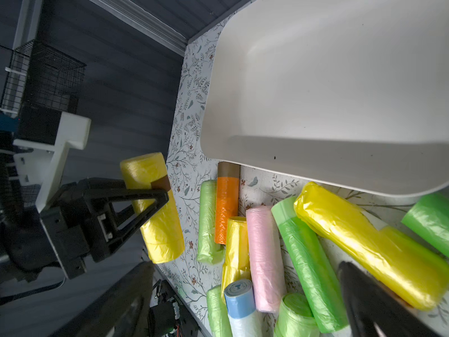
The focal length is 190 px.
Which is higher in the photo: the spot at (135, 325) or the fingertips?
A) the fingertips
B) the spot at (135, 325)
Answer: A
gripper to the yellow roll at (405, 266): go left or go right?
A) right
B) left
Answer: A
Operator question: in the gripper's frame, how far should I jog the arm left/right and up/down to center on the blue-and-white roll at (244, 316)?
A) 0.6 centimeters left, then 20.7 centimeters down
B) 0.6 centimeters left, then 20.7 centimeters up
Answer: A
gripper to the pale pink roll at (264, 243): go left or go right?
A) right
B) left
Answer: A
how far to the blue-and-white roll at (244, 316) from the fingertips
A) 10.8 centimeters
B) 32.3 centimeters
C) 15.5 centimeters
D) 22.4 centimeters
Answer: D
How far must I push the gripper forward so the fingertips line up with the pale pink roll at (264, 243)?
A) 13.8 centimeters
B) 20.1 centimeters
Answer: A
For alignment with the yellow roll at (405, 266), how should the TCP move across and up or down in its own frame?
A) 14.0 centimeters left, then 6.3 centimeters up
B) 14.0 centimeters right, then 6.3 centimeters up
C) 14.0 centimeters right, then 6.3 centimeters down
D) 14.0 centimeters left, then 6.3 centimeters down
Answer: C
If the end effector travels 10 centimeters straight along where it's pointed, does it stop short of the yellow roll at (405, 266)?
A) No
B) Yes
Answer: A
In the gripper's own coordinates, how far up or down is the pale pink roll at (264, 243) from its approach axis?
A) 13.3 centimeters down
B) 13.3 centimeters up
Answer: A
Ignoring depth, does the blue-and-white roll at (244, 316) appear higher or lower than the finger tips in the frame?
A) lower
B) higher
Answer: A
